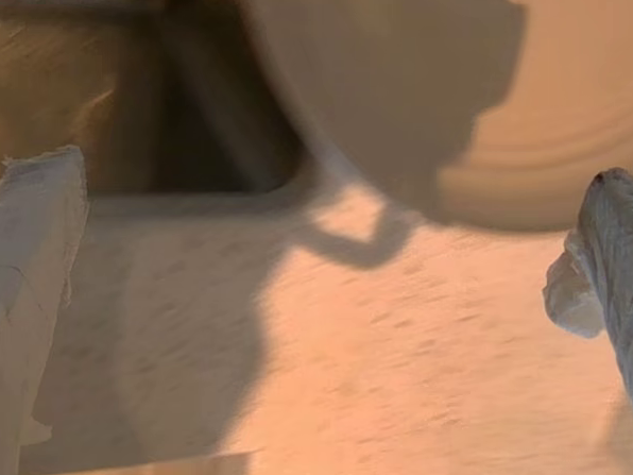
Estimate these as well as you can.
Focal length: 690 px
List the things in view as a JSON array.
["speckled surface", "large round pale object", "dark recess", "two wrapped gripper fingers", "shadows"]

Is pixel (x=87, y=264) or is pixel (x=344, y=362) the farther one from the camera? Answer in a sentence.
That's pixel (x=344, y=362).

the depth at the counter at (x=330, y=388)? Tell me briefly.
About 9.9in.

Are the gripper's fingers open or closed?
The gripper's fingers are open, set wide apart.

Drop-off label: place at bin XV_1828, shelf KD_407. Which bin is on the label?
The bin on the label is XV_1828.

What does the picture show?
Two wrapped gripper fingers are held over a speckled surface in warm light, with a dark recess at upper left, a large round pale object at upper right, and shadows cast across them.

